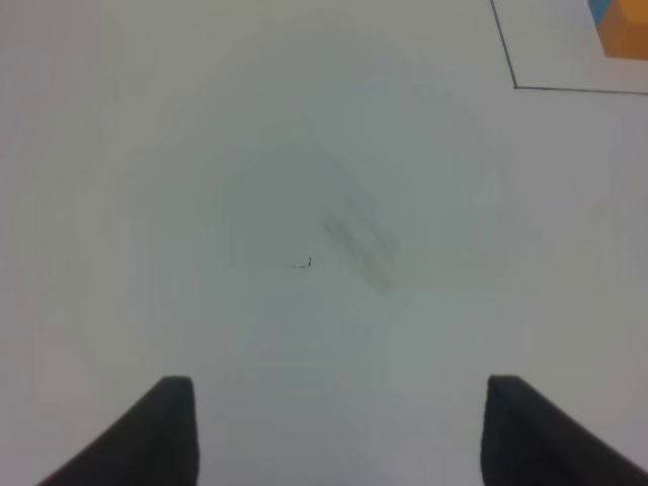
How far off is pixel x=213, y=429 from whoever took this picture (millimetres)? Answer in a sentence.

Seen from the camera, pixel x=213, y=429 lies at a depth of 329 mm.

How much distance separates the camera from pixel x=42, y=173 (millimetres)? Answer in a sentence.

The range from the camera to pixel x=42, y=173 is 405 mm.

Quick one: depth of pixel x=340, y=245 (millimetres)? Answer in a sentence.

The range from the camera to pixel x=340, y=245 is 402 mm.

Can you tell how far pixel x=406, y=462 is from the camera (millimetres)? Answer in a sentence.

The depth of pixel x=406, y=462 is 332 mm.

